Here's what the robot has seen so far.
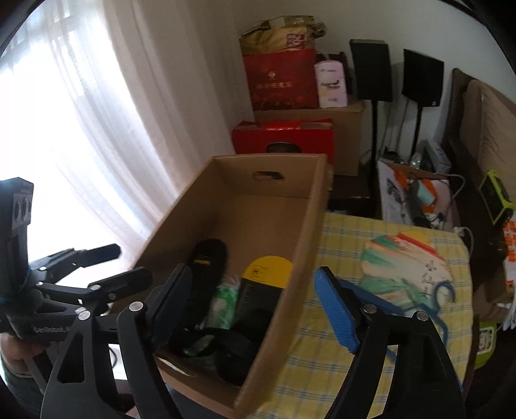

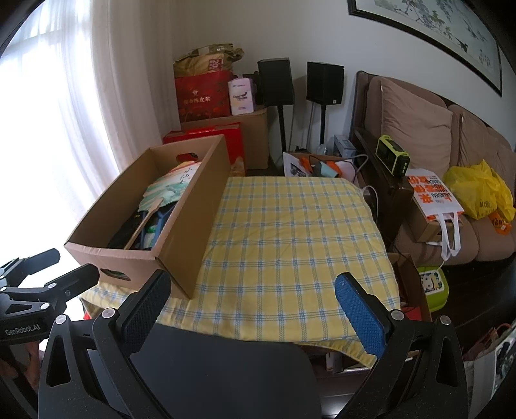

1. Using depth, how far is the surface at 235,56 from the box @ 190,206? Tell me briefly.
My estimate is 79.1 cm.
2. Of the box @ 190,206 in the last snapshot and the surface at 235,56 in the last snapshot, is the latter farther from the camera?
Yes
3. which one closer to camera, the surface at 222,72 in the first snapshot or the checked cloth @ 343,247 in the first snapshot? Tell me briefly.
The closer one is the checked cloth @ 343,247 in the first snapshot.
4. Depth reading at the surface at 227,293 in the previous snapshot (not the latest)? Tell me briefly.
About 29.8 cm from the camera.
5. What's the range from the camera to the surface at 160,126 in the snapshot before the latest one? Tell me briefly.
It's 31.5 cm away.
